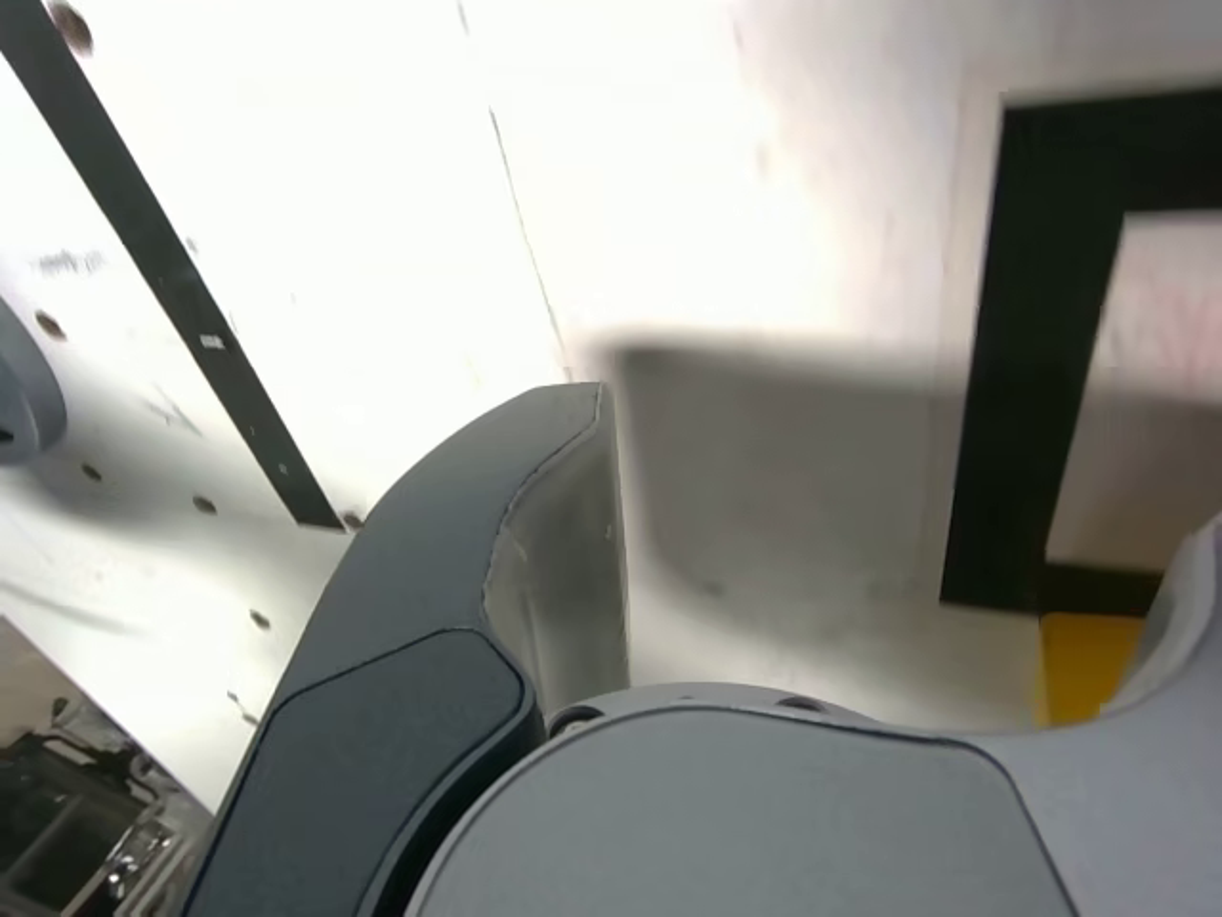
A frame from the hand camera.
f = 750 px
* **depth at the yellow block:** 15 cm
